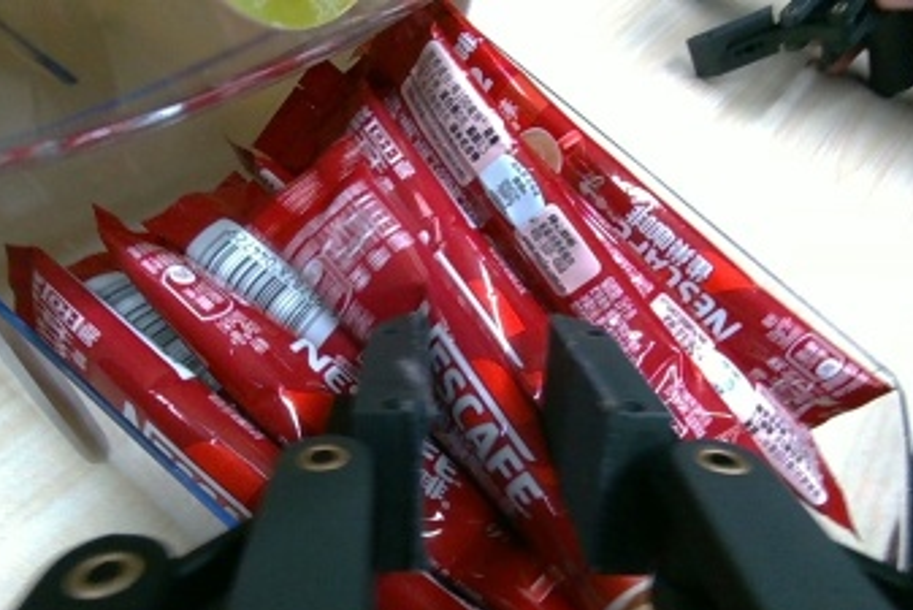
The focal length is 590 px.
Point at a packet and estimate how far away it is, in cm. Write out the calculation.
Position in the image: (180, 413)
Edge pixels: (110, 402), (158, 350)
Size in the image = sqrt((158 - 110)**2 + (402 - 350)**2) = 71 px
Real size ~ 1.2 cm
Distance from the camera = focal length * real size / size in the image = 590 * 1.2 / 71 = 10.0 cm
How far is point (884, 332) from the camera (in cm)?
23.3
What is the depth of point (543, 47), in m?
0.30
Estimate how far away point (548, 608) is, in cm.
8.2
